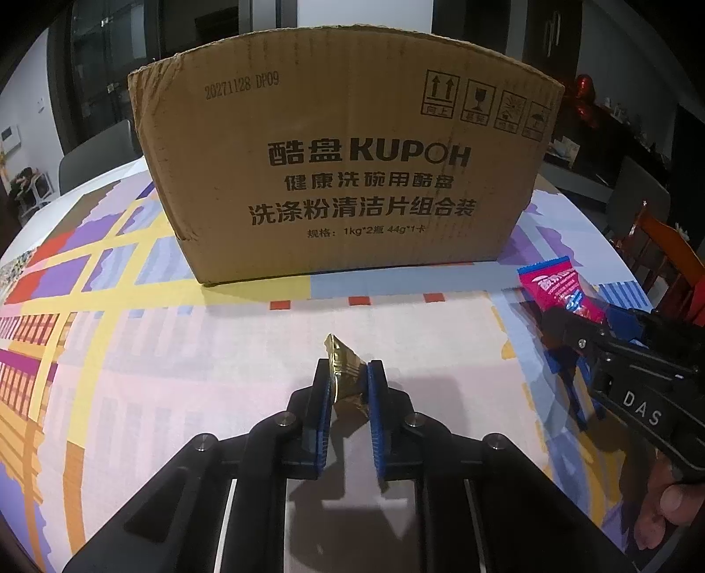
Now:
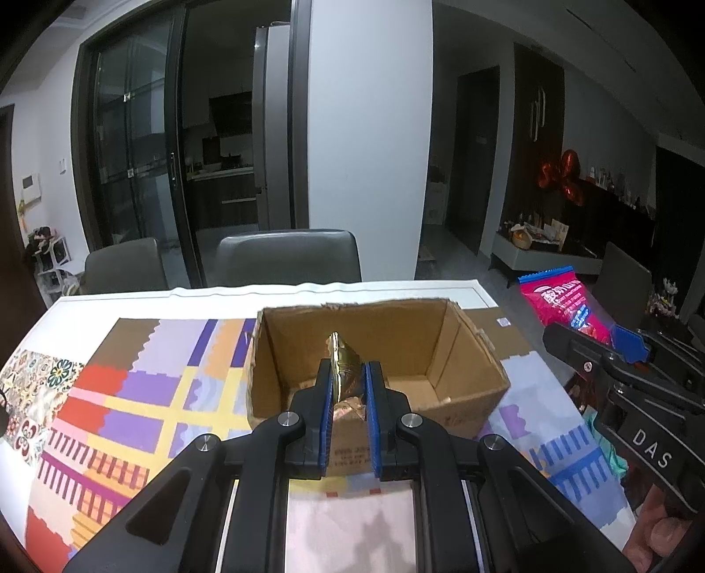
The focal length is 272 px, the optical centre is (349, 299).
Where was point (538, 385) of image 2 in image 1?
[576, 223]
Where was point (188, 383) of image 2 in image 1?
[130, 212]
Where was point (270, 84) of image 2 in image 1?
out of view
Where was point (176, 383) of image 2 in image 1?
[118, 217]
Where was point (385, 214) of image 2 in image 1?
hidden
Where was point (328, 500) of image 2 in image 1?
[272, 315]
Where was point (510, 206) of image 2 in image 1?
hidden
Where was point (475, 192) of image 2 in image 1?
hidden
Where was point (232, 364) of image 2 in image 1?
hidden
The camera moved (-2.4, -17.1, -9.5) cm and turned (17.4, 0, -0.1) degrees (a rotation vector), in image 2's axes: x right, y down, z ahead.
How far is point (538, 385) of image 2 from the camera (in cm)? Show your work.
In image 1: (576, 223)
Lens distortion: too large to triangulate
Depth: about 37.7 cm
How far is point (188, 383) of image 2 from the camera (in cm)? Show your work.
In image 1: (130, 212)
Lens distortion: too large to triangulate
Depth: about 37.5 cm
